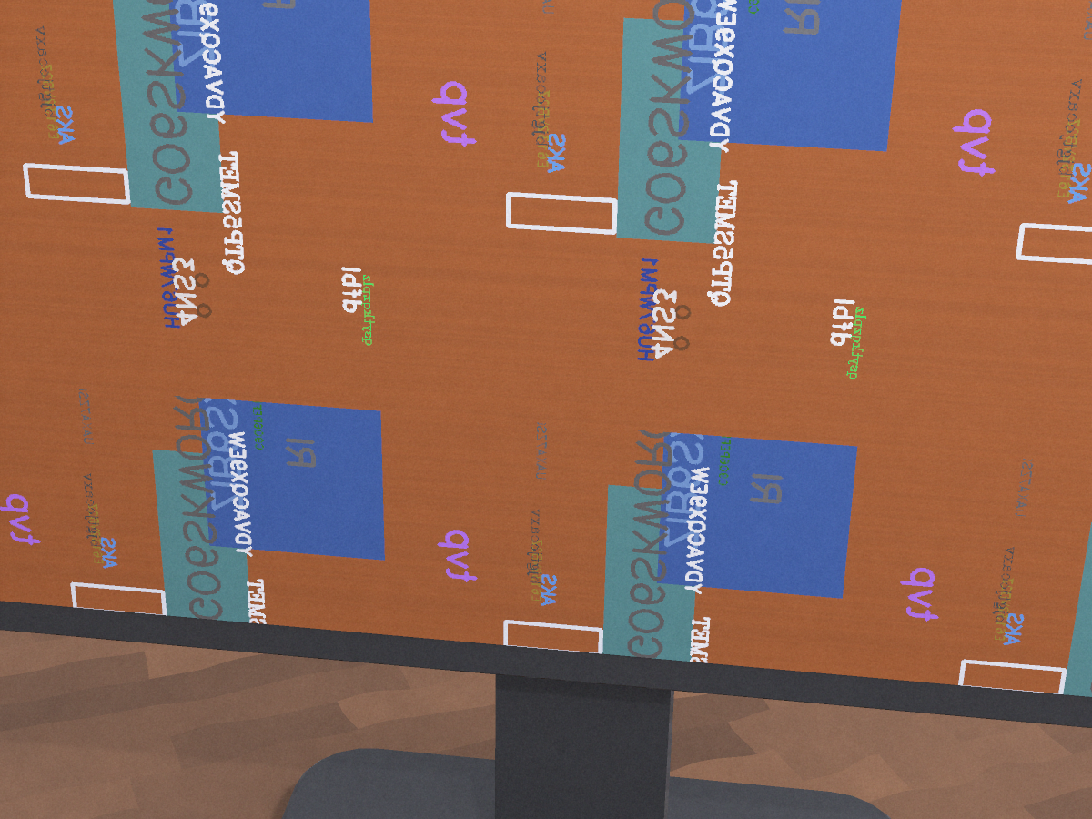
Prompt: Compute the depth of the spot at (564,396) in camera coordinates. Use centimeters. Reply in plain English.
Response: Maybe 52.9 cm.

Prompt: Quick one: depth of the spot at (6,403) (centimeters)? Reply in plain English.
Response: It's about 55.5 cm away.

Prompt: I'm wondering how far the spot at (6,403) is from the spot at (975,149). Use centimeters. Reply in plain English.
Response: Approximately 28.8 cm.

